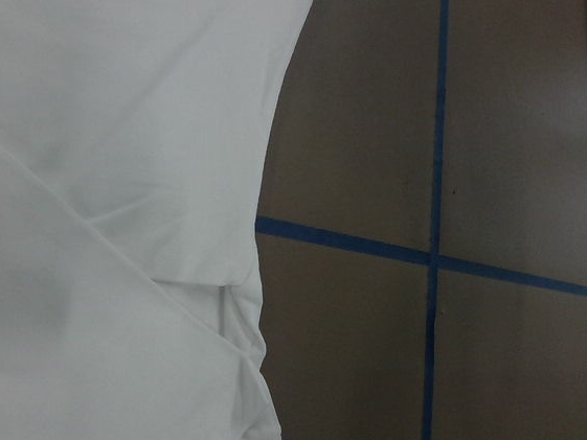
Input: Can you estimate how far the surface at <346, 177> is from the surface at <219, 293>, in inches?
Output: 4.7 in
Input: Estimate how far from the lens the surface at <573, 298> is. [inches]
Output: 19.1 in
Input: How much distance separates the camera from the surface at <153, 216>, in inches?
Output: 9.5 in
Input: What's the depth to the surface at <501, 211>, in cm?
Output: 42.5 cm
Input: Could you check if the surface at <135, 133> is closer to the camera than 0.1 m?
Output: no
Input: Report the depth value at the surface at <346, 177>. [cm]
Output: 32.2 cm
